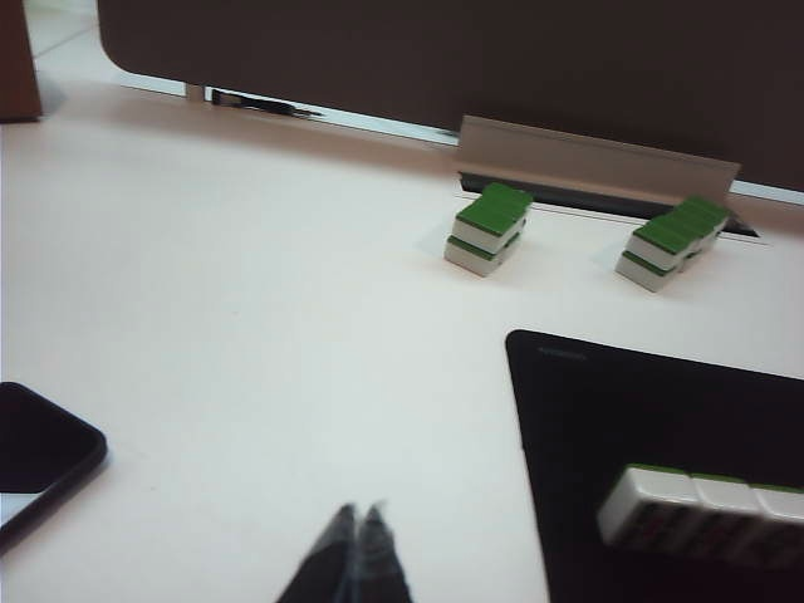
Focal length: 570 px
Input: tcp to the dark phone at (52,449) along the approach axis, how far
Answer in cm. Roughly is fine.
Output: 13
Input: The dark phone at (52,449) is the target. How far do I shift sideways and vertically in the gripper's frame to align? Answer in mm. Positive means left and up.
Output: [158, -108]
